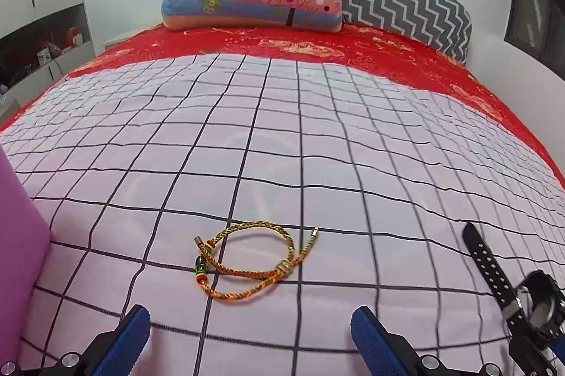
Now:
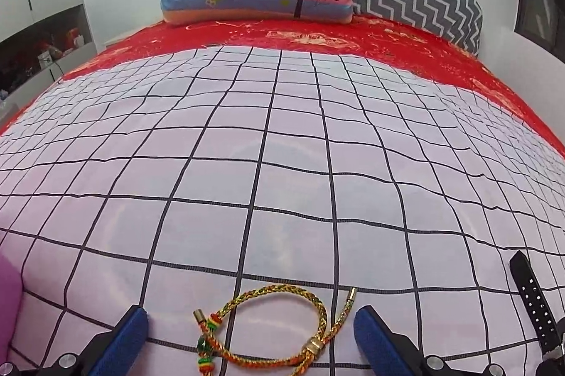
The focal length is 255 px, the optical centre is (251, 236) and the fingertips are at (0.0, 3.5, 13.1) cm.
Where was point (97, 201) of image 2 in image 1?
[119, 174]
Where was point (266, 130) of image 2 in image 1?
[253, 126]
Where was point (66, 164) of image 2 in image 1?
[87, 147]
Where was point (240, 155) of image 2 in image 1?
[232, 144]
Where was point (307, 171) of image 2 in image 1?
[283, 155]
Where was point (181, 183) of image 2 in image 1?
[187, 163]
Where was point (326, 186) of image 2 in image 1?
[297, 164]
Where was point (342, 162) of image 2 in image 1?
[312, 149]
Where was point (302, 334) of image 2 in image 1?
[275, 258]
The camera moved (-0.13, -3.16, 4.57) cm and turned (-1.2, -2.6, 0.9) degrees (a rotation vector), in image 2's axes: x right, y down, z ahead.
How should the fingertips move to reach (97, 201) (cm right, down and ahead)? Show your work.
Same point in image 1: (119, 174)
Lens distortion: large, but it mostly cancels out here
Without the rotation = (119, 174) rotated by (1.2, 2.6, -0.9) degrees = (132, 172)
Parallax in x = 132 - 97 = 35 px
Pixels from centre = 132 - 251 = -119 px
Depth = (focal length * move right - pixels from centre * move ahead) / parallax = (255 * (-0.13) - (-119) * 4.57) / 35 = (-33.15 - (-543.83)) / 35 = 510.68 / 35 = 14.6 cm
Right of the camera: about -10.2 cm
Down from the camera: about -2.3 cm
Offset = (right, down, depth) - fingertips = (-10.2, -2.3, 14.6) - (0.0, 3.5, 13.1) = (-10.2, -5.8, 1.5) cm
Between the fingers? no
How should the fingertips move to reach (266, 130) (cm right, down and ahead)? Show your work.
Same point in image 1: (253, 126)
Lens distortion: too large to triangulate
Estimated depth: about 18.5 cm
Right of the camera: about 1.2 cm
Down from the camera: about -8.2 cm
Offset = (right, down, depth) - fingertips = (1.2, -8.2, 18.5) - (0.0, 3.5, 13.1) = (1.2, -11.7, 5.4) cm
Between the fingers? no
